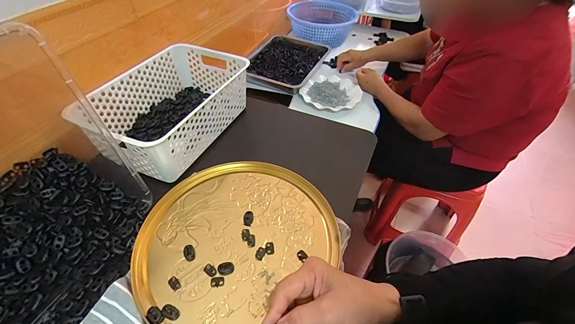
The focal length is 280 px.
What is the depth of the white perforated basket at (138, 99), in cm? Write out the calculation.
Edges: (217, 51), (112, 161)
Actual size ≈ 30.5 cm
Apparent size = √((217 − 112)² + (161 − 51)²) = 152 px
Distance from the camera = focal length × actual size / apparent size = 280 × 30.5 / 152 = 56.2 cm
